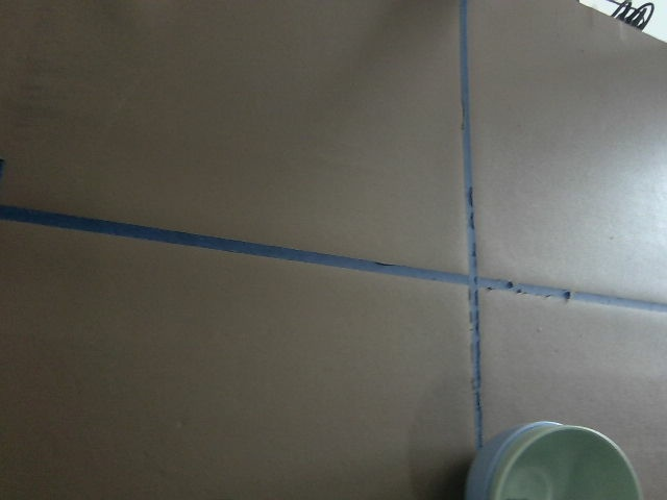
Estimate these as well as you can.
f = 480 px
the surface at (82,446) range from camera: 318 millimetres
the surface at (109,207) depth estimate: 355 millimetres
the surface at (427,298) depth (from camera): 446 millimetres
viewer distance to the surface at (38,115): 349 millimetres
